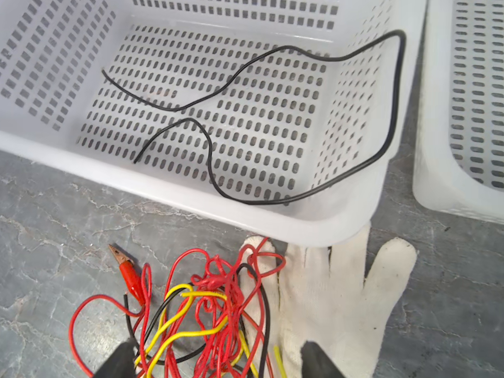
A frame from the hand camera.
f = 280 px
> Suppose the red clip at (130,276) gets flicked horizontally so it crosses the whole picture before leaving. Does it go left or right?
Right
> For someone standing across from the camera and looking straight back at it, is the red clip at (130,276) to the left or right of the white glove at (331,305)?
Right
